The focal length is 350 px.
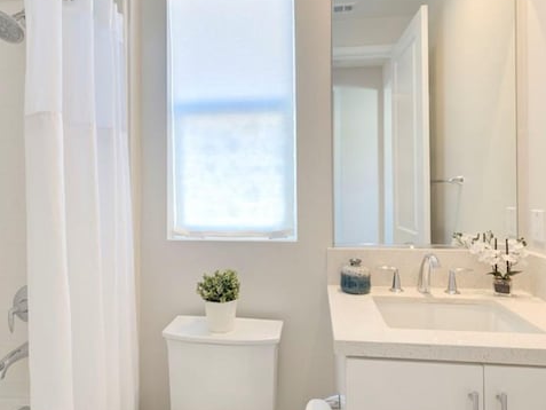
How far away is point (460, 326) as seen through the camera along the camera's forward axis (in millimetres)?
1283

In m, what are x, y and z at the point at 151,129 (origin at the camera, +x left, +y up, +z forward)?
(0.56, 0.34, 1.58)

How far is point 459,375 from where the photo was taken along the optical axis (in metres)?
0.89

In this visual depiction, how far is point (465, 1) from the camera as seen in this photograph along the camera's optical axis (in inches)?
55.2

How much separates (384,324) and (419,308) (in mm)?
344

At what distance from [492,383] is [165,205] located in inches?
52.0

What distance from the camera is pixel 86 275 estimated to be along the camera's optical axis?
123 cm

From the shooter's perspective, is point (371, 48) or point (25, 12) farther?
point (371, 48)

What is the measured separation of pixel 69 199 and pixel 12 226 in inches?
26.6

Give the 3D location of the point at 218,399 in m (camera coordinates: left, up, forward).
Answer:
(0.21, -0.73, 1.34)

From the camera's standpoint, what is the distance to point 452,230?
4.77 ft

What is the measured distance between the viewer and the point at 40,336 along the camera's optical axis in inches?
41.2

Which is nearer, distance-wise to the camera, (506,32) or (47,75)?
(47,75)

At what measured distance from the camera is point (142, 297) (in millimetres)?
1600

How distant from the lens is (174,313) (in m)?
1.58

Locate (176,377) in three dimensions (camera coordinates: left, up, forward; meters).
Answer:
(0.37, -0.66, 1.37)

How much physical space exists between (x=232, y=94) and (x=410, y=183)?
2.88 feet

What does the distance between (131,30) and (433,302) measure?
1.67 m

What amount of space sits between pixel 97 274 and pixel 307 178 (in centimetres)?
89

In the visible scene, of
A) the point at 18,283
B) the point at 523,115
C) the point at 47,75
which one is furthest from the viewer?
the point at 18,283

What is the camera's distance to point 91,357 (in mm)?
1241

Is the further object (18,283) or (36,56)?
(18,283)

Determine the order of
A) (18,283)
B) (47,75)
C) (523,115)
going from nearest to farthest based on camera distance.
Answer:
(47,75)
(523,115)
(18,283)
